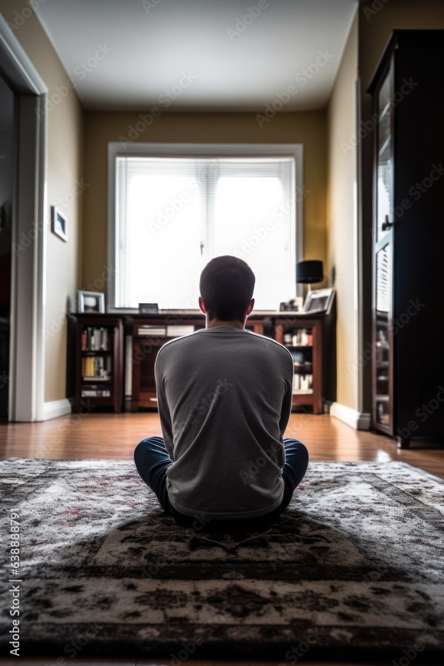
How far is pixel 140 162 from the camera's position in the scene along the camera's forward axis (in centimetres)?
541

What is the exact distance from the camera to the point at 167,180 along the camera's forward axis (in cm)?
543

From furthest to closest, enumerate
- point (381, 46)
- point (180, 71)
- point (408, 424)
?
point (180, 71), point (381, 46), point (408, 424)

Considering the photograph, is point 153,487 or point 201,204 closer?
point 153,487

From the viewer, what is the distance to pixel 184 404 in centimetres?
121

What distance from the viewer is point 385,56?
3.12 meters

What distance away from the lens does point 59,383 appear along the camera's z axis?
14.8 ft

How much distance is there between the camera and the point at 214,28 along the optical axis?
160 inches

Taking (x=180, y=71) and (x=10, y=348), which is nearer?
(x=10, y=348)

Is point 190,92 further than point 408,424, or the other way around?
point 190,92

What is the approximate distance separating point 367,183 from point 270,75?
1.77 metres

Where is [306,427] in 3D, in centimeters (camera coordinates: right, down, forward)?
(60, 67, 366)

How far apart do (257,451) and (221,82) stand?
4.51m

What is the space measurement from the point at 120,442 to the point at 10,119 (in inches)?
135

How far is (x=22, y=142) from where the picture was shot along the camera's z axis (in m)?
3.88

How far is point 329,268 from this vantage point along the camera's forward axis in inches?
201

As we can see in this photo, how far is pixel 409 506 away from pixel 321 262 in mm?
3545

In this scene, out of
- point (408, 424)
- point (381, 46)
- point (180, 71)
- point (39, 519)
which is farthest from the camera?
point (180, 71)

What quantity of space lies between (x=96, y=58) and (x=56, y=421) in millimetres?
3098

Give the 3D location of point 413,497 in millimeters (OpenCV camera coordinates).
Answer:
(602, 519, 1626)

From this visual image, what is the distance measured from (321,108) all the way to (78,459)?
4.48 meters

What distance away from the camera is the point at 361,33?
380 centimetres

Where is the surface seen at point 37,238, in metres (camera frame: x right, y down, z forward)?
(-1.39, -0.71, 3.88)
